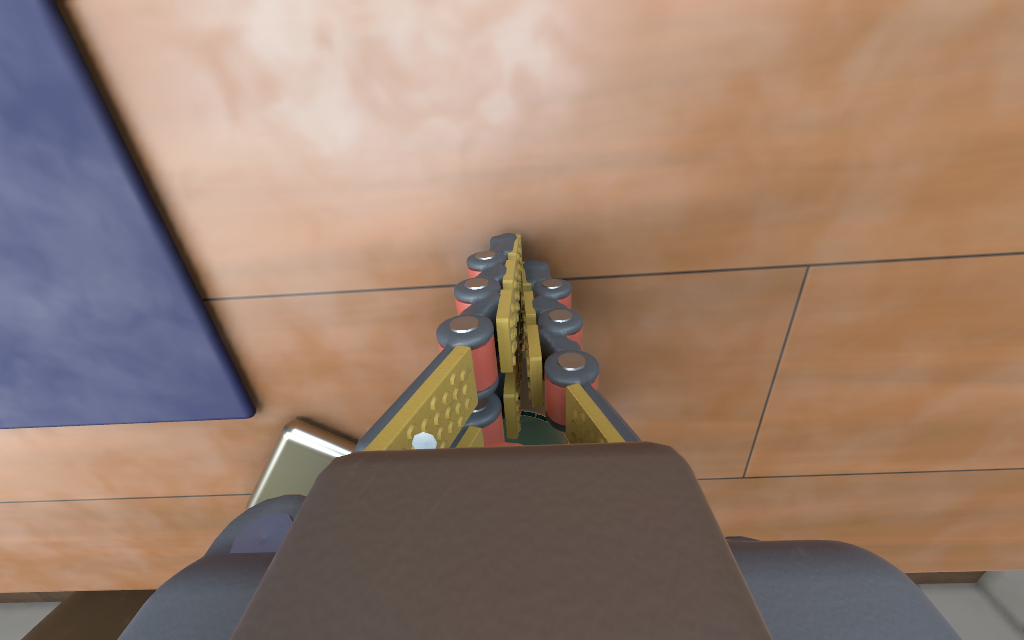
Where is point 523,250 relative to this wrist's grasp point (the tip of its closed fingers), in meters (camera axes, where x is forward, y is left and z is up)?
(0.008, -0.001, 0.021)

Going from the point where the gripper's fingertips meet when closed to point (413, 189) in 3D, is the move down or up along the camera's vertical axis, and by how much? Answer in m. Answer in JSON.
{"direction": "up", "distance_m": 0.044}

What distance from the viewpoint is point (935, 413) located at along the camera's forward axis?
8.59 inches

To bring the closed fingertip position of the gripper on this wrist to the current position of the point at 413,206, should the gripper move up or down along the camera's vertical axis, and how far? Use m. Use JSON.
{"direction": "up", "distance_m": 0.038}

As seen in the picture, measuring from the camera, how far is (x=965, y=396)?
212mm

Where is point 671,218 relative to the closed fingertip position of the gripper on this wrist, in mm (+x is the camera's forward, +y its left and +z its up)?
(0, -64, 33)

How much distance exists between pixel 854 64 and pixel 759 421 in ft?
0.56

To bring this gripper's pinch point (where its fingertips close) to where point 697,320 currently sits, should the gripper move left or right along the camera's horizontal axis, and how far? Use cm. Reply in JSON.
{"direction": "right", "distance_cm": 8.6}

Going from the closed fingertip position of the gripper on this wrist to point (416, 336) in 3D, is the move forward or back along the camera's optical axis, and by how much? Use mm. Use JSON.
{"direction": "forward", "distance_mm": 31}

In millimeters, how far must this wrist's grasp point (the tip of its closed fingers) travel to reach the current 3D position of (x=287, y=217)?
107

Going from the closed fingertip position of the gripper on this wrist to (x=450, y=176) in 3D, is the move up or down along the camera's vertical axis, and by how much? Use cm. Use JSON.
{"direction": "up", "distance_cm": 4.8}

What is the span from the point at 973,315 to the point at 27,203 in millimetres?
422

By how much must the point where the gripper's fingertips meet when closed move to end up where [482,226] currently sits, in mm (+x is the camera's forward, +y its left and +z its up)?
(3, 17, 30)

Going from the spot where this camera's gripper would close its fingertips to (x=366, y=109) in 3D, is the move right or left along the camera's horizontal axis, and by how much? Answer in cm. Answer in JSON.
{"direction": "left", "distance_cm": 6.0}

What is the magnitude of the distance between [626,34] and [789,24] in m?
0.06

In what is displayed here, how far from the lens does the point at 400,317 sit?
0.637 ft

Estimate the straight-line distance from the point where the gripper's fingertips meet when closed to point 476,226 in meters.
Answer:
0.04

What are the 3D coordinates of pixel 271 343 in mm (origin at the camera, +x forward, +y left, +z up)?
(203, 123, -12)

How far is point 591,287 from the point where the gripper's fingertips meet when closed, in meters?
0.04

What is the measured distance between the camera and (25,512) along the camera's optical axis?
273 millimetres
